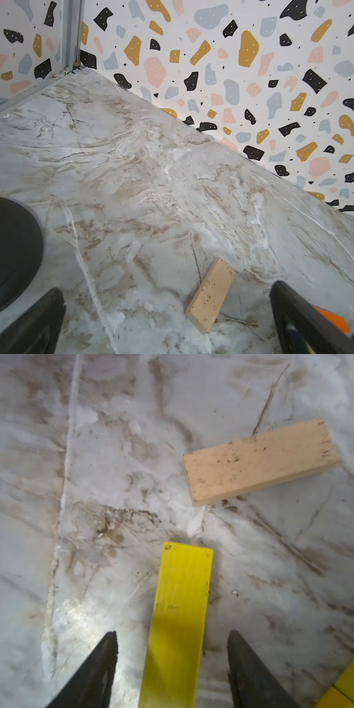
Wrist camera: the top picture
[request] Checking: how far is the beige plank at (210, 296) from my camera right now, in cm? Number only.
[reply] 24.0
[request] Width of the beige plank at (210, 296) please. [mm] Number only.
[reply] 35
